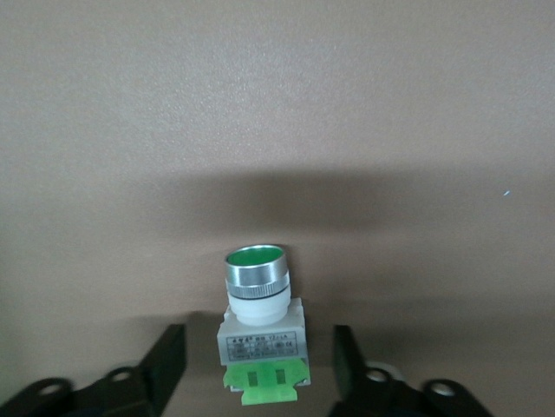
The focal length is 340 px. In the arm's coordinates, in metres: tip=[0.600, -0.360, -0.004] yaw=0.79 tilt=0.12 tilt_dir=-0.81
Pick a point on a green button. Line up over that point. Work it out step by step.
Green button: pixel (258, 326)
Where the gripper would land: (259, 339)
Gap right in the picture ~ 0.001 m
Gap up in the picture ~ 0.018 m
Picture right, in the arm's axes = (cos(yaw), sin(yaw)) = (cos(0.79), sin(0.79)) = (0.704, 0.710)
Picture up, in the arm's axes = (-sin(yaw), cos(yaw)) = (-0.710, 0.704)
Move = gap right * picture right + gap up * picture up = 0.001 * (0.704, 0.710) + 0.018 * (-0.710, 0.704) = (-0.012, 0.013) m
Goal = tip + move = (0.600, -0.360) + (-0.012, 0.013) = (0.588, -0.347) m
Length of the move = sqrt((-0.012)**2 + 0.013**2) = 0.018 m
Lined up before the move (within 0.02 m)? 0.018 < 0.02, so yes
